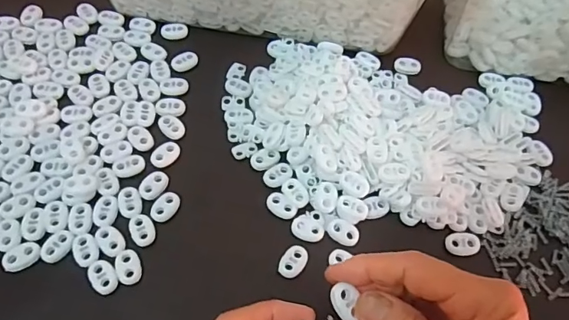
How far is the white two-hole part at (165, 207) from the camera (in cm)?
32.4
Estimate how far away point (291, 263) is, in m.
0.308
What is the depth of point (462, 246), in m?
0.320
